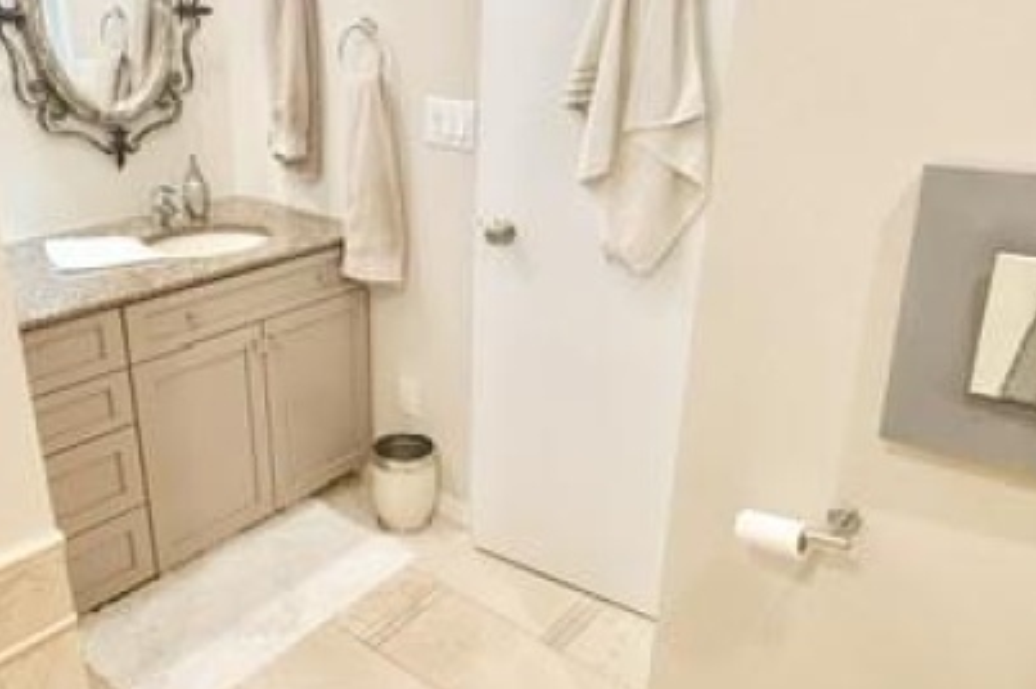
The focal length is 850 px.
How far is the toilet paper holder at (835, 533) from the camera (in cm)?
128.0
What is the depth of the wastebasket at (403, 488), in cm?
258.2
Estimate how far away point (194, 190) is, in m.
2.617
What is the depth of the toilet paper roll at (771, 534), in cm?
129.9
